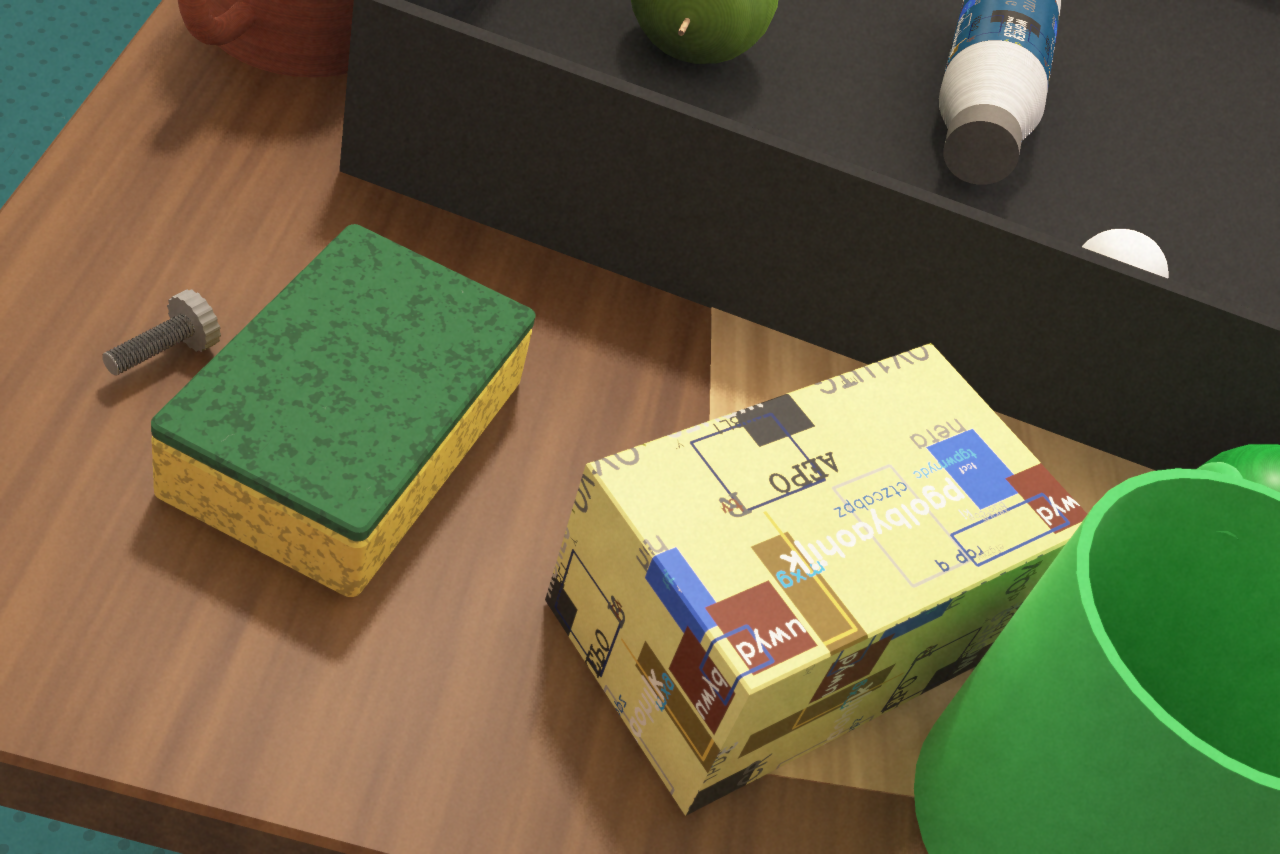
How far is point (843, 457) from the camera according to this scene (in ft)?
1.31

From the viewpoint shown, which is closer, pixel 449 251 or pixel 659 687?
pixel 659 687

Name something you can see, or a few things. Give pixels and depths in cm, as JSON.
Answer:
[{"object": "bottle", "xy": [996, 84], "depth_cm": 59.0}, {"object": "bolt", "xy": [179, 328], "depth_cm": 44.7}]

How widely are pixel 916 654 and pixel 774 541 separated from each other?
57 millimetres

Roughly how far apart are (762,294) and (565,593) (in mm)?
154

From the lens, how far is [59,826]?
3.525 ft

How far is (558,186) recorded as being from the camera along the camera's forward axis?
0.51 m

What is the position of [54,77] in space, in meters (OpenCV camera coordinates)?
(-0.655, -0.391, 1.620)

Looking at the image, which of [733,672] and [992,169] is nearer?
[733,672]

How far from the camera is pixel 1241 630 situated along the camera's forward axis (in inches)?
15.51

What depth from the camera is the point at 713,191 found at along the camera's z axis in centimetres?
49.0

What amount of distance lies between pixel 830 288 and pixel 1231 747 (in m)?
0.20

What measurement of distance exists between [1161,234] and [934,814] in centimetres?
32.2

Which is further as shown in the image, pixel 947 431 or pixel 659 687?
pixel 947 431

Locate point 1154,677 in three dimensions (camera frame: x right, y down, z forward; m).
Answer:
(0.150, 0.073, 0.421)

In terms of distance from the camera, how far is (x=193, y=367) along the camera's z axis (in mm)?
454

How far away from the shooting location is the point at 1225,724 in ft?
1.34

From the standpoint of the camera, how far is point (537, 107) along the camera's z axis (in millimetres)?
486
